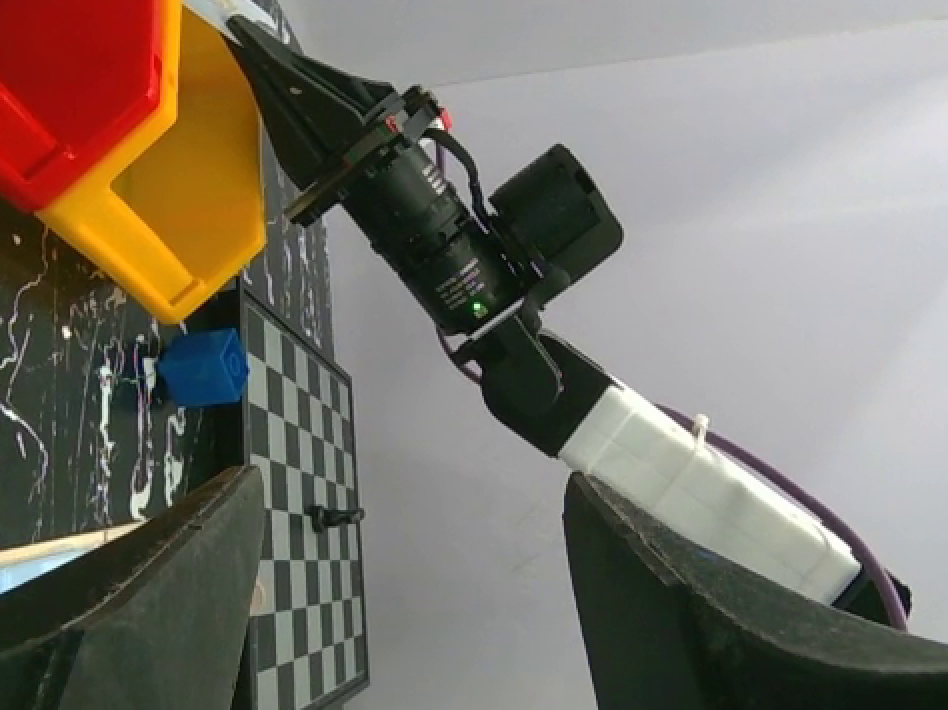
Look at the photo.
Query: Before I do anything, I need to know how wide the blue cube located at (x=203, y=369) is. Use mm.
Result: 49 mm
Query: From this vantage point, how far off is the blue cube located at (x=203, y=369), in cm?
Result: 44.8 cm
